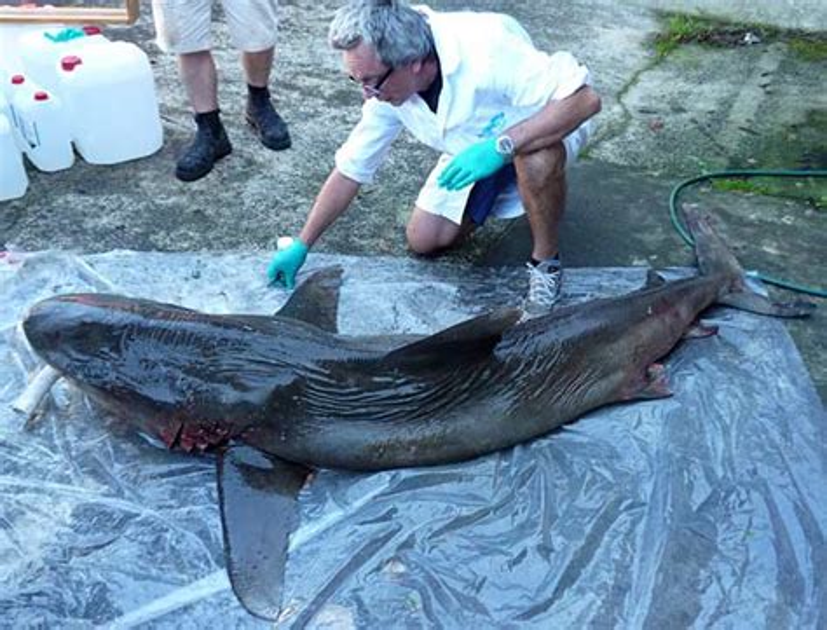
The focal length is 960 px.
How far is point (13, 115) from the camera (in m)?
4.129
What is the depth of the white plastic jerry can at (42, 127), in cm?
409.4
